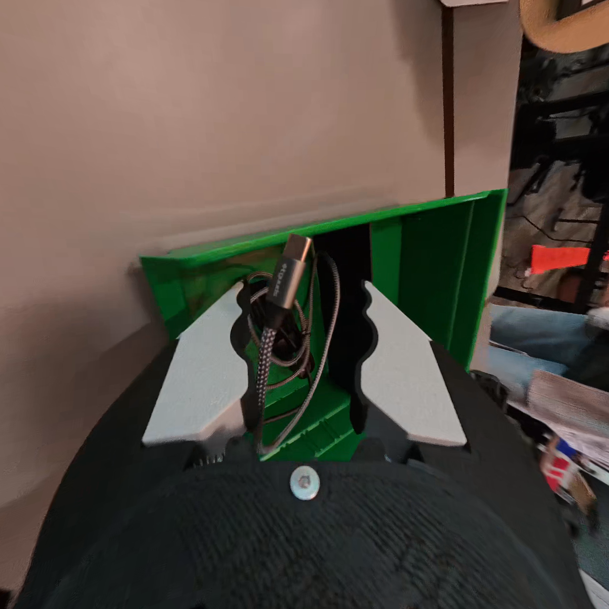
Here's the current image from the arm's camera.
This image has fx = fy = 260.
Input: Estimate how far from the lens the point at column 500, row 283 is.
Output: ~239.5 cm.
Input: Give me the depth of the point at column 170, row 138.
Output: ~16.7 cm.
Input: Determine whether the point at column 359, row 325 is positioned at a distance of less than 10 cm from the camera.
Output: No.
